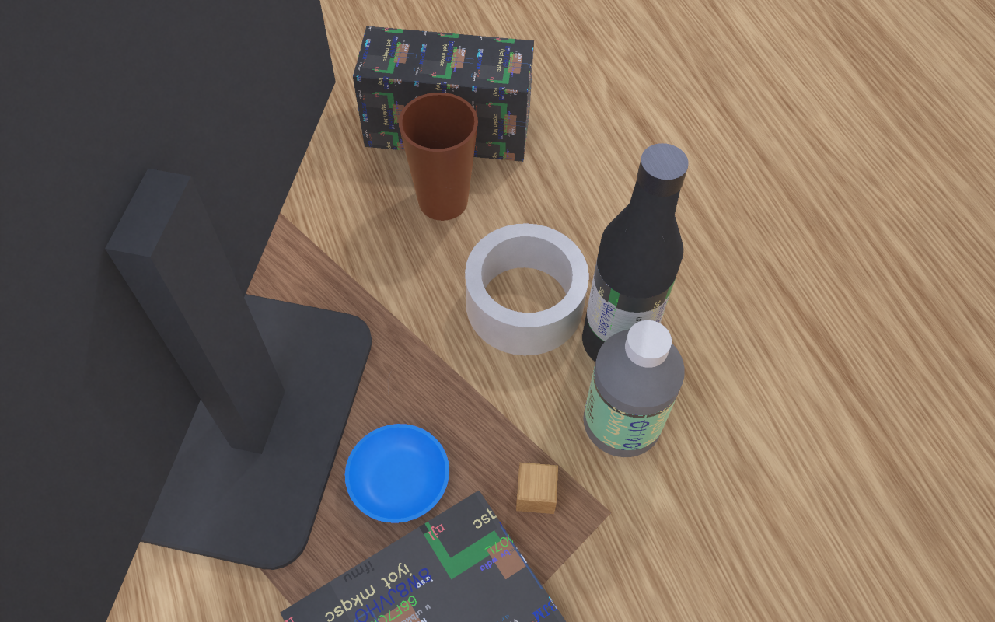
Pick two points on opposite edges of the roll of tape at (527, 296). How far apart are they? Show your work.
True size ≈ 11.2 cm
Opposite edges: (527, 224), (527, 354)
Size in pixels = 354 − 224 = 130 px
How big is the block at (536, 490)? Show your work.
True size ≈ 3.5 cm
Opposite edges: (535, 511), (539, 464)
Size in pixels = √((539 − 535)² + (511 − 464)²) = 47 px
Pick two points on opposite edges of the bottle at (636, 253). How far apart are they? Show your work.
True size ≈ 5.8 cm
Opposite edges: (599, 246), (680, 263)
Size in pixels = √((680 − 599)² + (263 − 246)²) = 83 px
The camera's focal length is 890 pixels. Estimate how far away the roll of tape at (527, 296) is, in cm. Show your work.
Distance = focal length × true size ÷ size in pixels = 890 × 11.2 ÷ 130 = 76.7 cm
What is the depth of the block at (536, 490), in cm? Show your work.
Distance = focal length × true size ÷ size in pixels = 890 × 3.5 ÷ 47 = 66.3 cm
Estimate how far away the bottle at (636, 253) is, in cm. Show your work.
Distance = focal length × true size ÷ size in pixels = 890 × 5.8 ÷ 83 = 62.2 cm
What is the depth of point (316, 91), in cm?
73.6
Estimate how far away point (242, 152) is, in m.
0.611
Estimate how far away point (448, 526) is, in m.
0.650
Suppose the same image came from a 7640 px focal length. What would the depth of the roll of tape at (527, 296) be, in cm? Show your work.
Distance = focal length × true size ÷ size in pixels = 7640 × 11.2 ÷ 130 = 658.2 cm
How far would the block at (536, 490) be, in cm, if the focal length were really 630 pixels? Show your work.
Distance = focal length × true size ÷ size in pixels = 630 × 3.5 ÷ 47 = 46.9 cm
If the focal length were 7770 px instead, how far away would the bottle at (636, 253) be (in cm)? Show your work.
Distance = focal length × true size ÷ size in pixels = 7770 × 5.8 ÷ 83 = 543.0 cm
